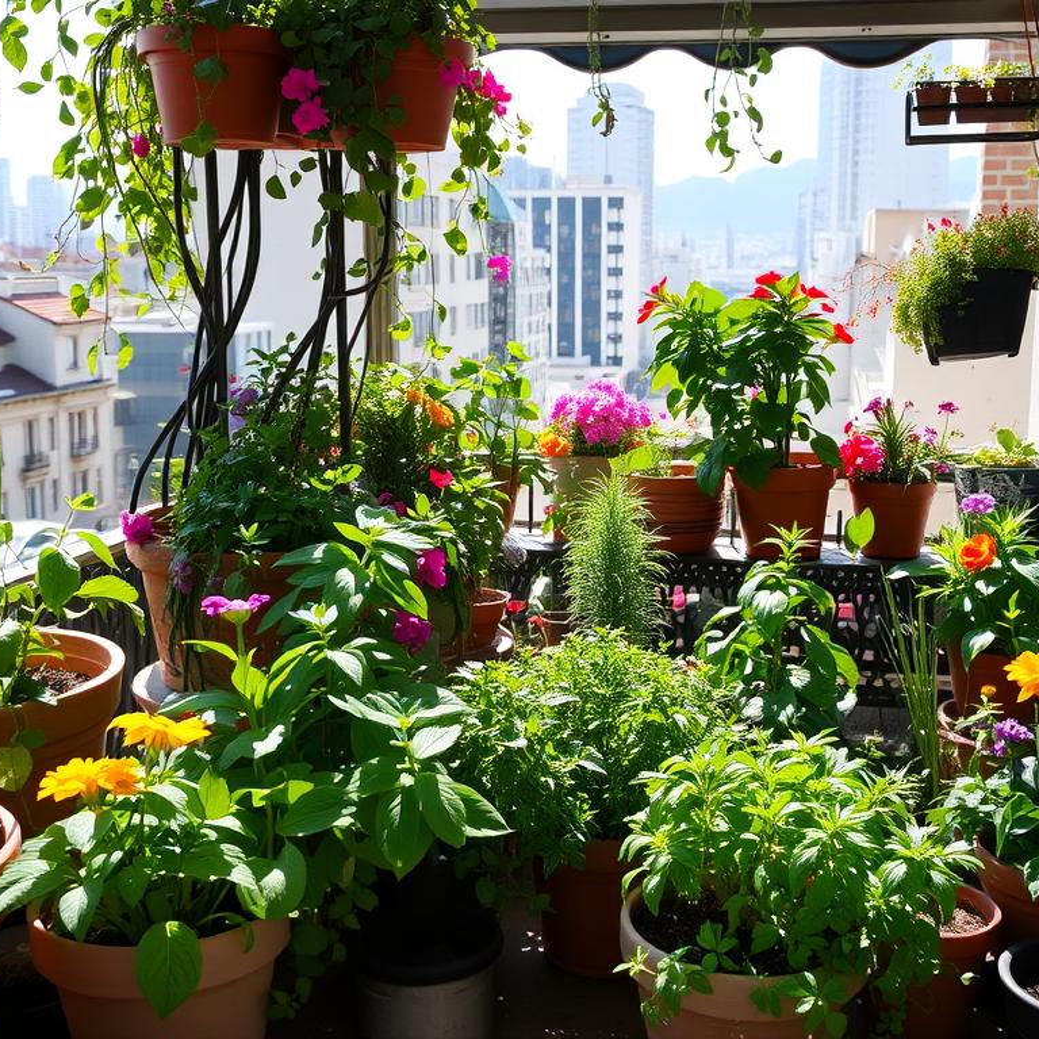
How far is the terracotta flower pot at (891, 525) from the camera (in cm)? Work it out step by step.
Opposite edges: (847, 484), (937, 484)
True size ≈ 22.6 cm
Size in pixels = 937 - 847 = 90 px
Focal length ≈ 1360 px
Depth = focal length * true size / size in pixels = 1360 * 22.6 / 90 = 341.5 cm
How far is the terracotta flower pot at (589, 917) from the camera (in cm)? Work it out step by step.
Opposite edges: (593, 840), (586, 978)
True size ≈ 23.5 cm
Size in pixels = sqrt((593 - 586)^2 + (978 - 840)^2) = 138 px
Depth = focal length * true size / size in pixels = 1360 * 23.5 / 138 = 231.6 cm
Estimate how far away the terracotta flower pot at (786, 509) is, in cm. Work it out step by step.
Opposite edges: (803, 453), (803, 558)
True size ≈ 25.9 cm
Size in pixels = 558 - 453 = 105 px
Depth = focal length * true size / size in pixels = 1360 * 25.9 / 105 = 335.5 cm
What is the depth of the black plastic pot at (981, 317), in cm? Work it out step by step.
Opposite edges: (927, 334), (1024, 334)
True size ≈ 24.7 cm
Size in pixels = 1024 - 927 = 97 px
Depth = focal length * true size / size in pixels = 1360 * 24.7 / 97 = 346.3 cm
